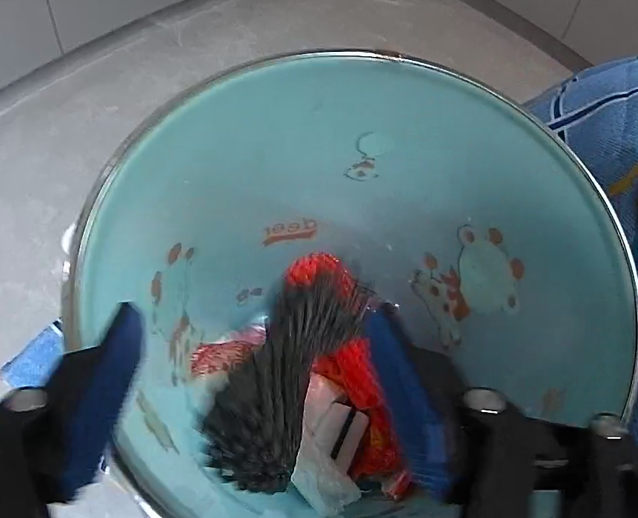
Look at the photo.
I want the depth gap: how far behind the spot at pixel (x=574, y=384) is the spot at pixel (x=419, y=261)?
a) 36.4 cm
b) 13.6 cm
c) 59.5 cm
d) 22.2 cm
=> b)
Distance of the spot at pixel (x=290, y=27) from the lens?
a) 175.2 cm
b) 119.1 cm
=> b)
The spot at pixel (x=250, y=105) or the spot at pixel (x=347, y=141): which one is nearer the camera?
a) the spot at pixel (x=250, y=105)
b) the spot at pixel (x=347, y=141)
=> a)
how far the spot at pixel (x=419, y=261) from the spot at pixel (x=290, y=27)
a) 111.3 cm
b) 61.5 cm
=> a)
Tell me the distance from the camera to the spot at pixel (x=377, y=404).
a) 19.3 cm
b) 29.0 cm
=> b)
